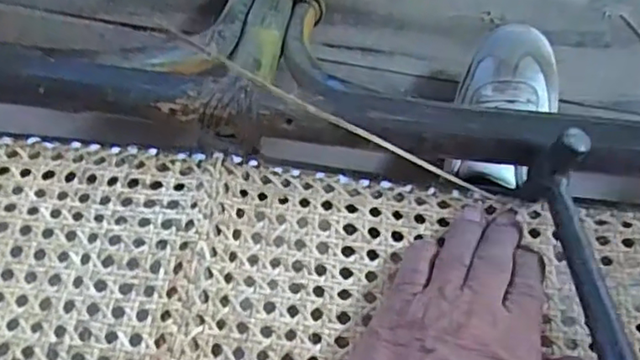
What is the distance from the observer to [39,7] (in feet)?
2.21

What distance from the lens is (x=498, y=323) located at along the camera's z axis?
28.2 cm

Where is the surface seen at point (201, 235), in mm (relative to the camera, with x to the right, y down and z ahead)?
(-65, 30, 339)

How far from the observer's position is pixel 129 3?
0.67 meters

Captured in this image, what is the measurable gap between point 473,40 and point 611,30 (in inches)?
6.12

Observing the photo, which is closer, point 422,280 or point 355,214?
point 422,280

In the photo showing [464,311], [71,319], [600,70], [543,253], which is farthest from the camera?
[600,70]

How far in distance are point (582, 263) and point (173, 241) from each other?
212 millimetres

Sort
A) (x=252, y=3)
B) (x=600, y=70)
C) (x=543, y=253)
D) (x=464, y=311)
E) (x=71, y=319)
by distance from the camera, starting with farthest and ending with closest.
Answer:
(x=600, y=70)
(x=252, y=3)
(x=543, y=253)
(x=71, y=319)
(x=464, y=311)

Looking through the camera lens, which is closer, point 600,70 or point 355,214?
point 355,214

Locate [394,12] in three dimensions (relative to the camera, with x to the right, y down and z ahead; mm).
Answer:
(81, -183, 680)

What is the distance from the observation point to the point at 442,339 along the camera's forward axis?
27.7 centimetres

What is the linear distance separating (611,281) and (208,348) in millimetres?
218

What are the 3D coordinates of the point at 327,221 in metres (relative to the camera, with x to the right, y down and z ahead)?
(0.004, 0.023, 0.350)

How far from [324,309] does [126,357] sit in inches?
3.98

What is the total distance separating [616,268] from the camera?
342 mm

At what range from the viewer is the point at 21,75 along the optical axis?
366mm

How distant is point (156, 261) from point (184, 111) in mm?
89

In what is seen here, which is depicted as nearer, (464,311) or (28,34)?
(464,311)

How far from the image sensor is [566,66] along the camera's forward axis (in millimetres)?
674

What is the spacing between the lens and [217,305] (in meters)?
0.32

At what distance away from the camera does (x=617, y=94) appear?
66.0 centimetres

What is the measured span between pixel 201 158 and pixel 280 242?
0.07 metres
